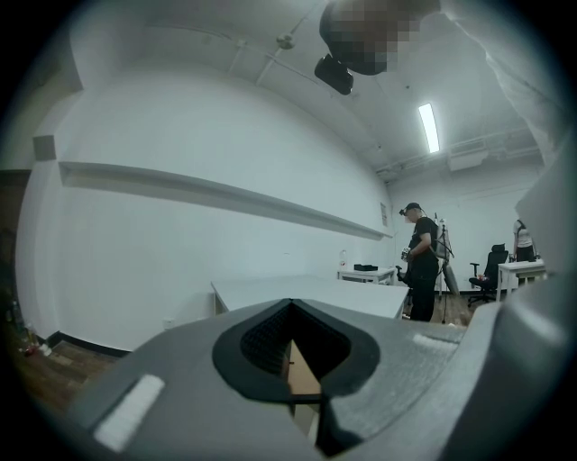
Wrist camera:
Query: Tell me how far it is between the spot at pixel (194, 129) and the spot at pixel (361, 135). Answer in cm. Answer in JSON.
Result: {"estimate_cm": 233.5}
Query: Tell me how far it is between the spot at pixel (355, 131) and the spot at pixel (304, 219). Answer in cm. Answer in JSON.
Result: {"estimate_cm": 176.9}
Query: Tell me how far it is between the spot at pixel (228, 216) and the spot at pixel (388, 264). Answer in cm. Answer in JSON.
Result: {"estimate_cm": 342.7}
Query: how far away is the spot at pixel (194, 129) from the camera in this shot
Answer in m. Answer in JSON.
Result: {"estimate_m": 0.805}
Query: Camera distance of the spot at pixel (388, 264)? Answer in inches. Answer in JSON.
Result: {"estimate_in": 108.4}
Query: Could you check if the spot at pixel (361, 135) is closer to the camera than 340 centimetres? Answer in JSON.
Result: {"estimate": true}
